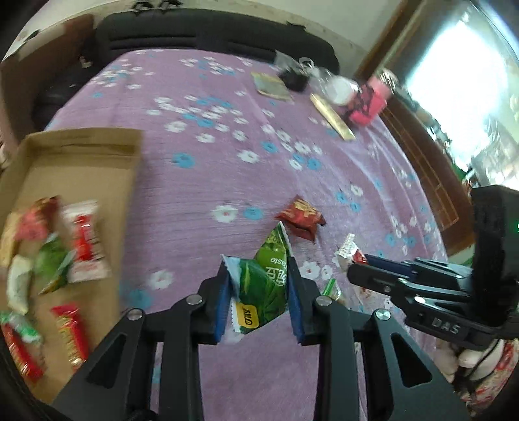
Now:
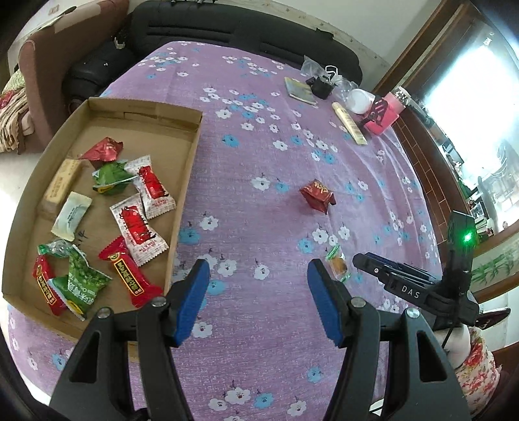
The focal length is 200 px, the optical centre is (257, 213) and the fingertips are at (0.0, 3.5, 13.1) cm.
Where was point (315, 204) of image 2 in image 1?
[299, 231]
